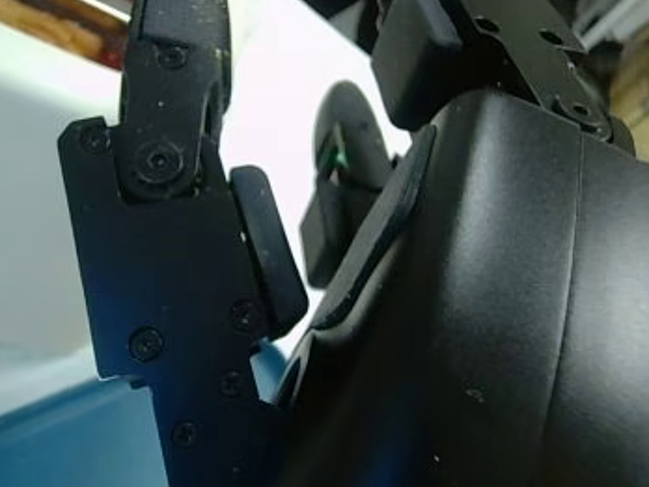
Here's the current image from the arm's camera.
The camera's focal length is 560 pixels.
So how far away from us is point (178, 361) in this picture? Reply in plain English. Maybe 3 inches.
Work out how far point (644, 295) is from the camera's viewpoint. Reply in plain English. Point (644, 295) sits about 3 inches away.
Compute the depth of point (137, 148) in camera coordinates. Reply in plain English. Around 3 inches.
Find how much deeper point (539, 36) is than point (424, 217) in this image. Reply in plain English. That's about 1 inch.
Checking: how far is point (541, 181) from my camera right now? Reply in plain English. Depth: 3 inches.
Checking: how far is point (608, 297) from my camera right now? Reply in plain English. Approximately 3 inches.
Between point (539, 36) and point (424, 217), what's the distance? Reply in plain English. Just about 2 inches.
